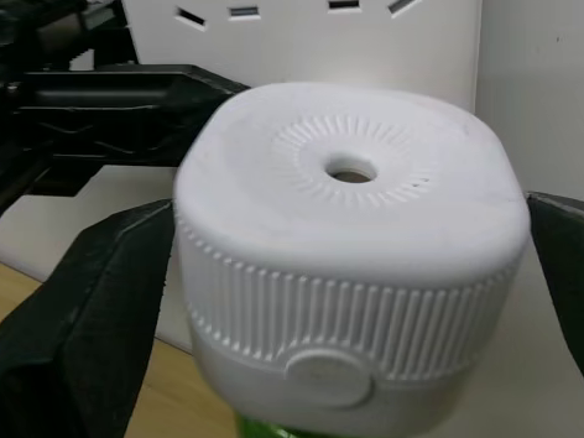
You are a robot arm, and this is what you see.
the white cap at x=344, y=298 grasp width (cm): 5.0
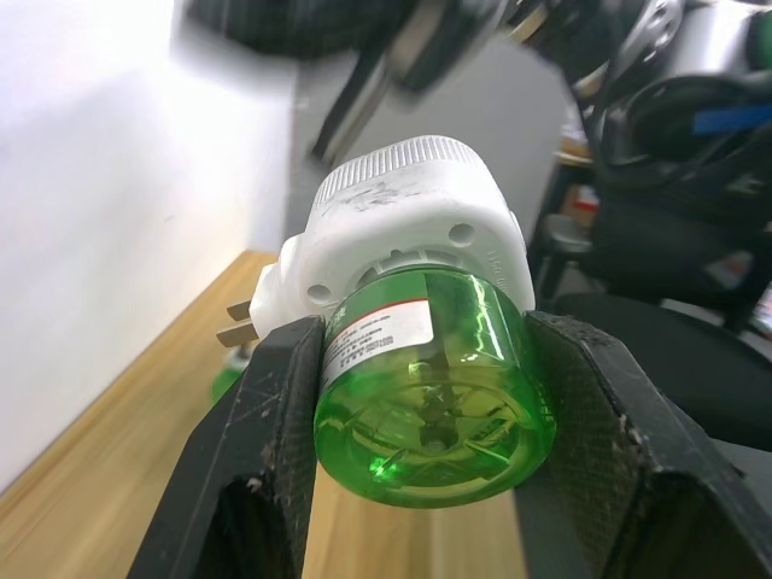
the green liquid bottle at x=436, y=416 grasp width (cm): 3.8
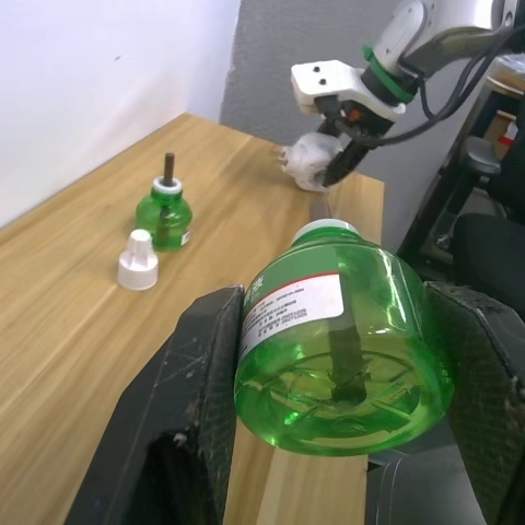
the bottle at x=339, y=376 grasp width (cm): 3.7
